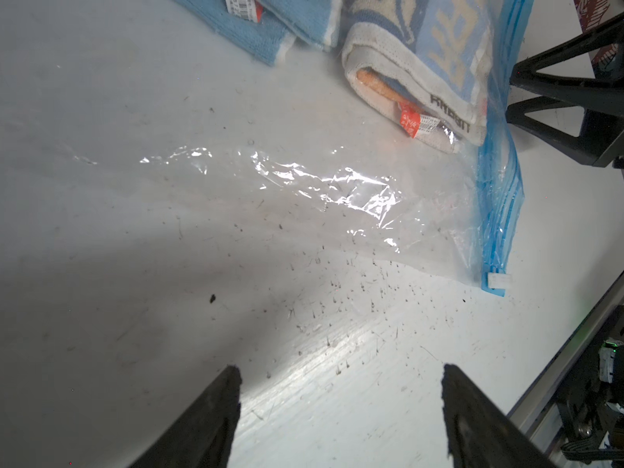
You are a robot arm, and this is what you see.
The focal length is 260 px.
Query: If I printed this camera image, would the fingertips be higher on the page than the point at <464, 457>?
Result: yes
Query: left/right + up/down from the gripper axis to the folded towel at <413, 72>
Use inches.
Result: right: 1.9, then up: 3.8
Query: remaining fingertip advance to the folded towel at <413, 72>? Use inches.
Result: 5.3
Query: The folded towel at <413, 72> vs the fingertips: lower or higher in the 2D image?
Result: higher
